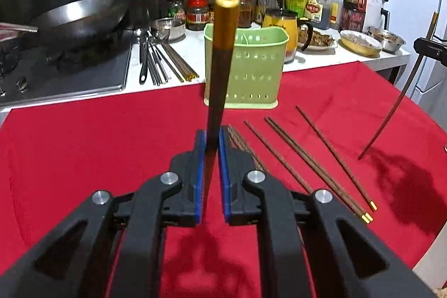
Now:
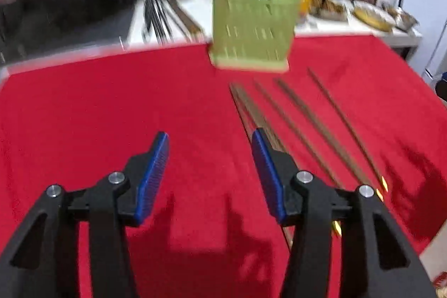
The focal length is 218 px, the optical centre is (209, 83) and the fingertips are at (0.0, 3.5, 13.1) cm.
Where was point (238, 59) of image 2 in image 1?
[230, 100]
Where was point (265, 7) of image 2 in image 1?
[254, 51]
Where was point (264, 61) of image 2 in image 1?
[254, 100]
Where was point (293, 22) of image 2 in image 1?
[281, 61]
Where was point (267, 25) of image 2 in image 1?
[256, 67]
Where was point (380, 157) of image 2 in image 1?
[369, 182]
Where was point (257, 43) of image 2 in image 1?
[247, 85]
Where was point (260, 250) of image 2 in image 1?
[238, 272]
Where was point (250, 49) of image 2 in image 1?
[240, 91]
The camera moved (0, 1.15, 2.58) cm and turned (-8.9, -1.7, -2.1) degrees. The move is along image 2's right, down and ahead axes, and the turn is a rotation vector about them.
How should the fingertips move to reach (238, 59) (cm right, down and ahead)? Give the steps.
Same point in image 1: (230, 100)
Lens distortion: small
Without the rotation = (230, 100) rotated by (8.9, 1.7, 2.1) degrees = (237, 67)
Disparity in y = 67 - 59 = 8 px, too small to triangulate
Depth by eye ~ 36.5 cm
Right of the camera = (x - centre x) * depth / focal length = (238 - 209) * 36.5 / 218 = 4.9 cm
Down from the camera = (y - centre y) * depth / focal length = (59 - 83) * 36.5 / 218 = -4.0 cm
From the fingertips = (right, down, depth) - fingertips = (4.9, -4.0, 36.5) - (0.0, 3.5, 13.1) = (4.9, -7.5, 23.4) cm
Would the fingertips close on that exact spot? no
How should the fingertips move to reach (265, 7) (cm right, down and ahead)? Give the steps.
Same point in image 1: (254, 51)
Lens distortion: too large to triangulate
Depth by eye ~ 30.0 cm
Right of the camera ~ 8.2 cm
Down from the camera ~ -11.1 cm
From the fingertips = (right, down, depth) - fingertips = (8.2, -11.1, 30.0) - (0.0, 3.5, 13.1) = (8.2, -14.6, 16.9) cm
Would the fingertips close on that exact spot? no
